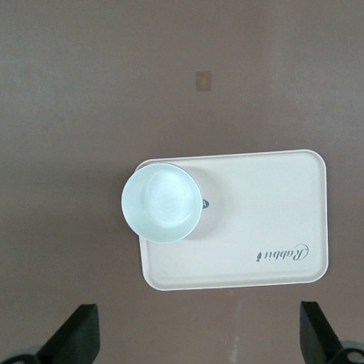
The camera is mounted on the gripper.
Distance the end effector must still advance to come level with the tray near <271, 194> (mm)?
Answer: 388 mm.
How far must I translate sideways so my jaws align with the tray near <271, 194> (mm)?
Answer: Right: 89 mm.
